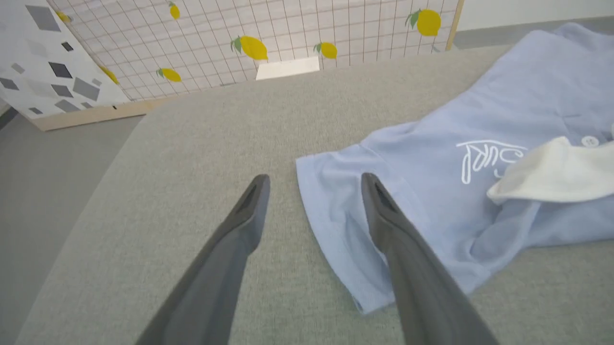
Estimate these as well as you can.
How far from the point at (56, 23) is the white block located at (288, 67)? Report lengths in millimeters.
763
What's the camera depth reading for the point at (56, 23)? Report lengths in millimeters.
701
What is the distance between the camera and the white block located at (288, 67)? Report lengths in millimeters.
818
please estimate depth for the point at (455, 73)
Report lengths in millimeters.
301
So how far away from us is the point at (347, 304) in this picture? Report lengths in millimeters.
158
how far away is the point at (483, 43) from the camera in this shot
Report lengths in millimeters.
1000
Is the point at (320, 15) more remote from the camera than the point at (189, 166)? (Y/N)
Y
